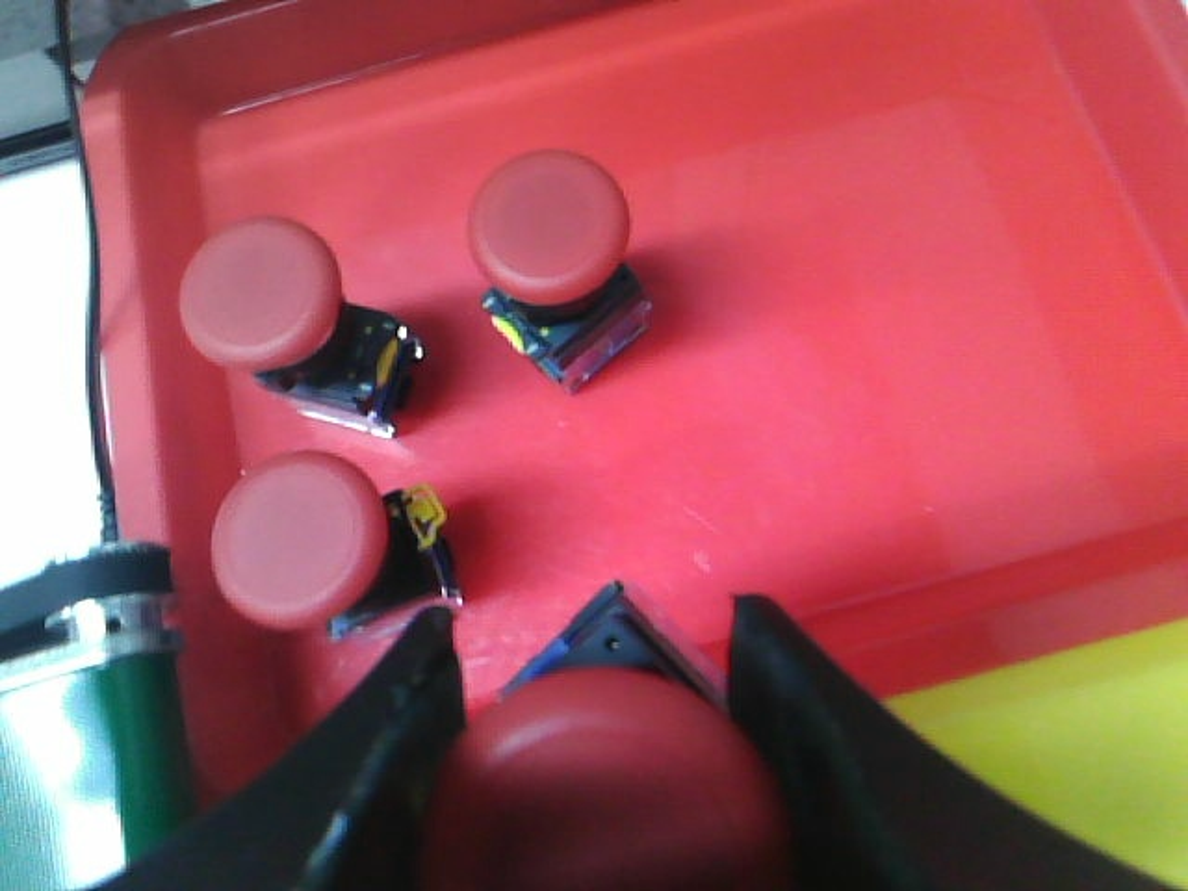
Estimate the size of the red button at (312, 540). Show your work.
Actual size ≈ 3.8 cm
Opposite edges: (212, 540), (387, 540)
Apparent size = 387 − 212 = 175 px
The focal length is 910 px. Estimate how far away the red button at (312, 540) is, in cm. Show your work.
Depth = focal length × actual size / apparent size = 910 × 3.8 / 175 = 19.8 cm
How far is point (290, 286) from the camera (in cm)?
21.6
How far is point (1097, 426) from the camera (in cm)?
26.3
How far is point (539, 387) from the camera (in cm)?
28.3
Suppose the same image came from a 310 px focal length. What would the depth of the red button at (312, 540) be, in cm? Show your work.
Depth = focal length × actual size / apparent size = 310 × 3.8 / 175 = 6.7 cm
